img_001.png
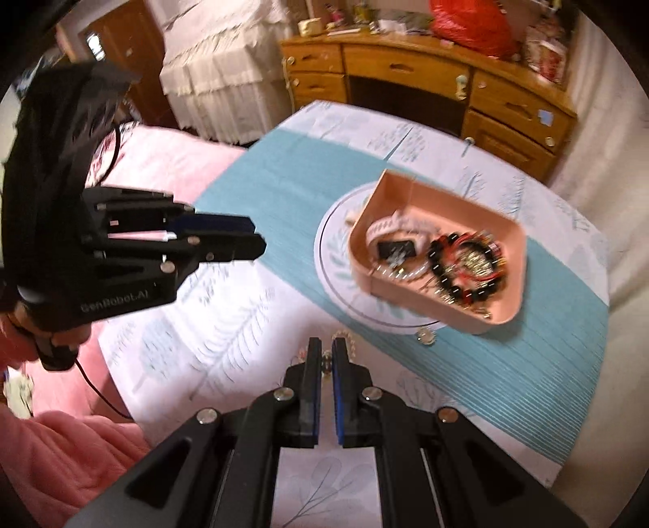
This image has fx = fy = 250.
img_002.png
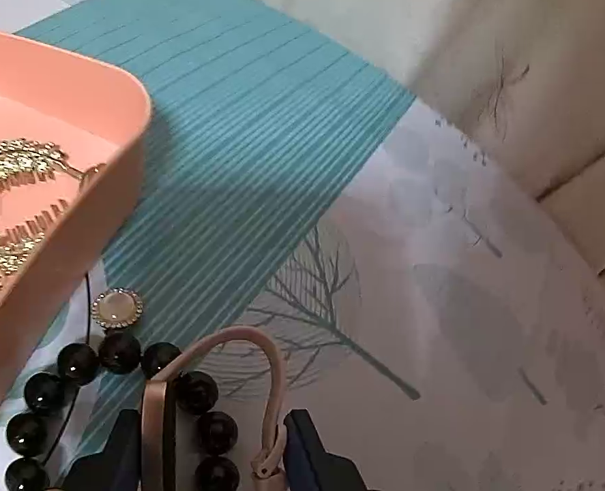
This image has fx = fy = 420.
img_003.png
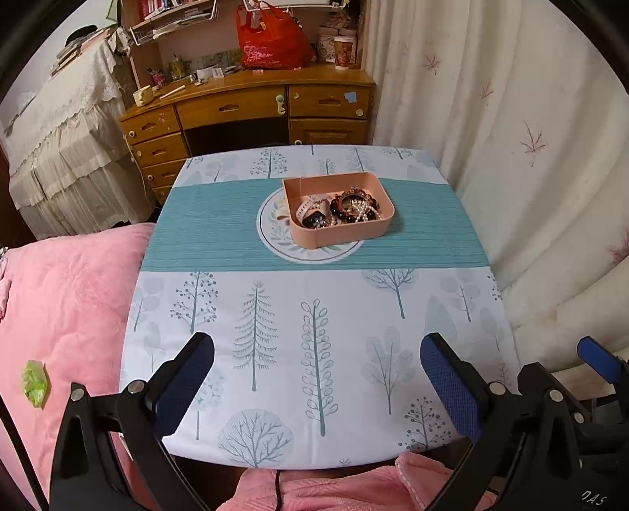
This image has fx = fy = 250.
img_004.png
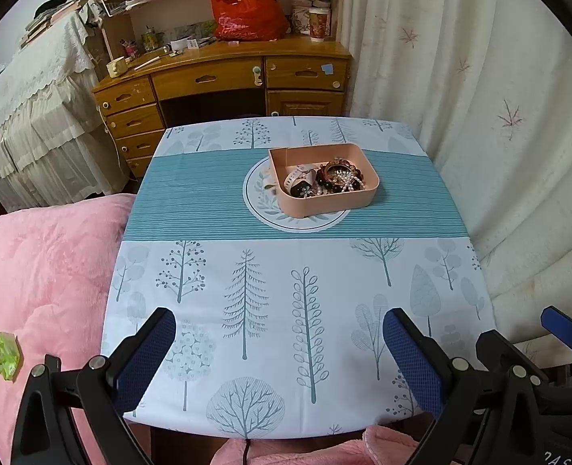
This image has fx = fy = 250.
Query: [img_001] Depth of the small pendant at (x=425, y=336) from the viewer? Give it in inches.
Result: ~8.6 inches
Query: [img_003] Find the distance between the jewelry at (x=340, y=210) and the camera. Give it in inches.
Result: ~16.7 inches
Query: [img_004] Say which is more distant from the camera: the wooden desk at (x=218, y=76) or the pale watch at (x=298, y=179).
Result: the wooden desk
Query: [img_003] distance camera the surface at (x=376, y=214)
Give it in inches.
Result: ~16.9 inches
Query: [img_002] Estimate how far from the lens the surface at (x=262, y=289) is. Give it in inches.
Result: ~6.7 inches
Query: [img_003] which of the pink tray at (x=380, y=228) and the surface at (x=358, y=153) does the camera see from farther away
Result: the surface at (x=358, y=153)
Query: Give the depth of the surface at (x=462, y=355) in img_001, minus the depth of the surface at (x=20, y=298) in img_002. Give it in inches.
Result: 4.3 inches
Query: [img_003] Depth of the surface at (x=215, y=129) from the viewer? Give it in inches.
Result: ~41.3 inches
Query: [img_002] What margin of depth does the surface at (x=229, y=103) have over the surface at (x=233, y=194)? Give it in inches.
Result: ~1.3 inches
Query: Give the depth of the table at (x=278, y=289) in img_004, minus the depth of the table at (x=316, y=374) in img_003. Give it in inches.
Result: 1.9 inches
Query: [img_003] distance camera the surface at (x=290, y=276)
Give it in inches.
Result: ~14.7 inches
